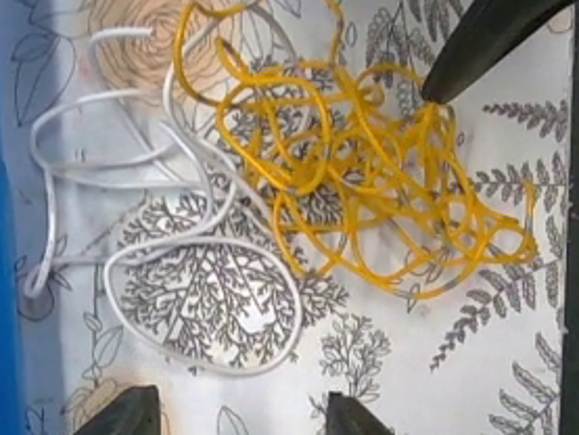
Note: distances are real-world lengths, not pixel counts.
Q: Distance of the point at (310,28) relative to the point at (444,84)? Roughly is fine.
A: 68 mm
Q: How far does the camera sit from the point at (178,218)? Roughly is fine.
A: 215 mm
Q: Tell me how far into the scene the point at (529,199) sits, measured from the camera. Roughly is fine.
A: 217 mm
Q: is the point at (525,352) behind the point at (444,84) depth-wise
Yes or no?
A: yes
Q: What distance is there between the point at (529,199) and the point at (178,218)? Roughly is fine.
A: 91 mm
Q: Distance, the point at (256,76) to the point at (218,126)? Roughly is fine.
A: 16 mm
